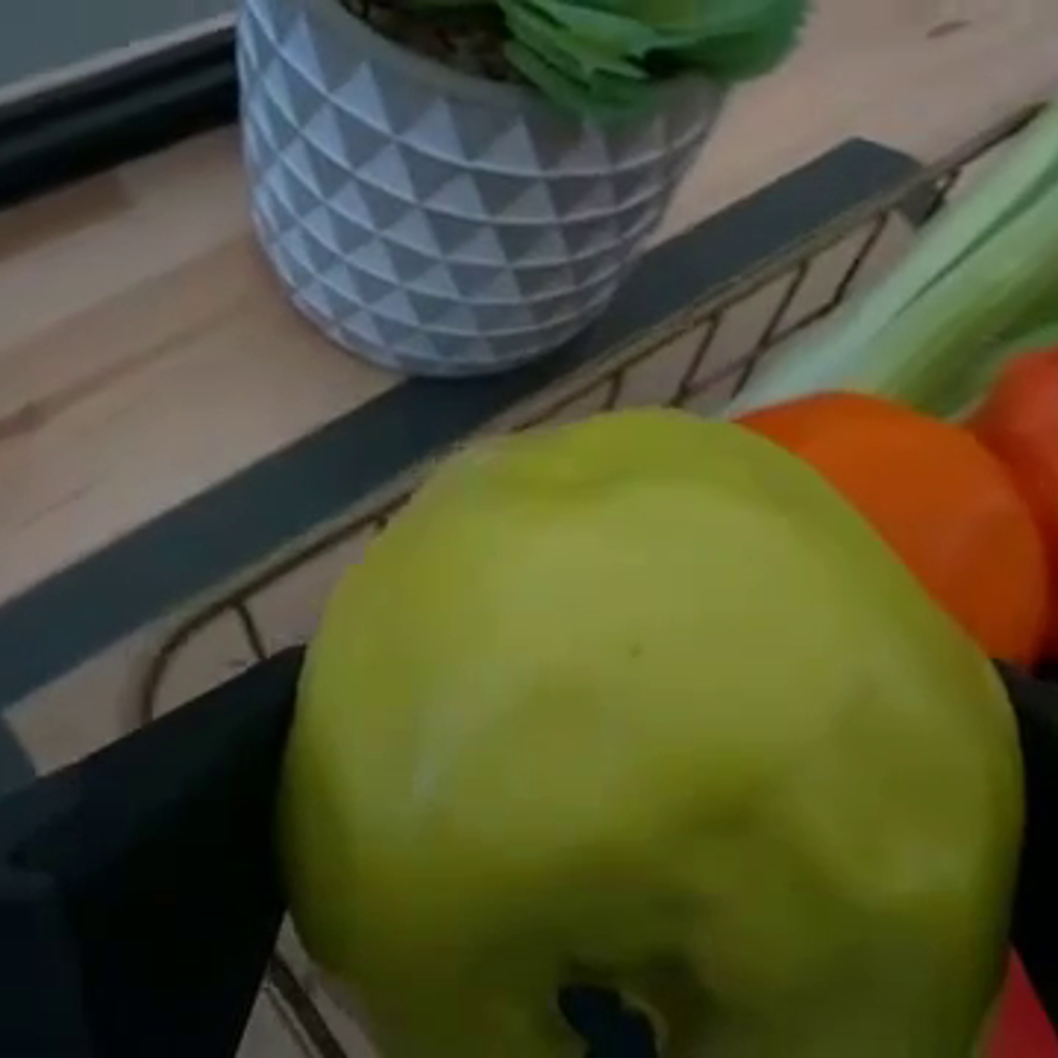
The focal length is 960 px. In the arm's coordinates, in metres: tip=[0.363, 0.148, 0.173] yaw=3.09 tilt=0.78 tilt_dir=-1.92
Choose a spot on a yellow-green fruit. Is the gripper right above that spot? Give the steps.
Yellow-green fruit: at (642, 736)
Spot straight below the gripper: (647, 704)
Error right in the picture ≈ -0.015 m
Error up in the picture ≈ -0.010 m
Picture right, in the arm's axes = (cos(yaw), sin(yaw)) = (cos(3.09), sin(3.09)) = (-0.999, 0.052)
Picture up, in the arm's axes = (-sin(yaw), cos(yaw)) = (-0.052, -0.999)
Move = error right × picture right + error up × picture up = -0.015 × (-0.999, 0.052) + (-0.010) × (-0.052, -0.999) = (0.016, 0.009) m
Goal = tip + move = (0.363, 0.148) + (0.016, 0.009) = (0.379, 0.157) m
Distance to move = √(0.016² + 0.009²) = 0.018 m
Lined up (within 0.02 m)? 0.018 < 0.02, so yes
